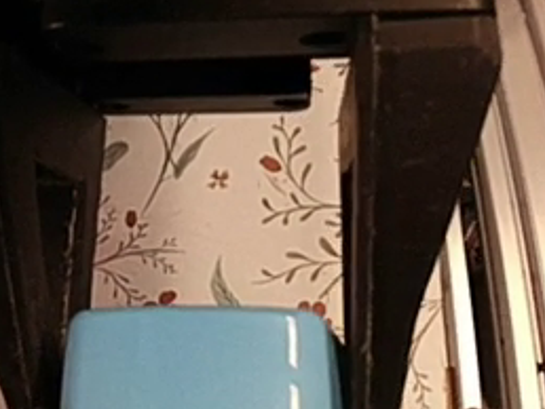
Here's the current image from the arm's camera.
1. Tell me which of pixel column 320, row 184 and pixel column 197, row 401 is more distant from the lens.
pixel column 320, row 184
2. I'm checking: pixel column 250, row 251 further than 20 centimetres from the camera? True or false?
true
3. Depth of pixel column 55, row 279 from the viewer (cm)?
13.9 centimetres
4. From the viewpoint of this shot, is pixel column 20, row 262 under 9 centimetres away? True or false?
false
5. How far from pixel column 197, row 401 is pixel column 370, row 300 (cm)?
3.1 centimetres
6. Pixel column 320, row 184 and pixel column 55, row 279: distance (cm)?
20.9 centimetres
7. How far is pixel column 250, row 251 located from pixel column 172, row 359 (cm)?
22.3 centimetres
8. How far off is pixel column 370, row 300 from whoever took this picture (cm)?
11.0 centimetres
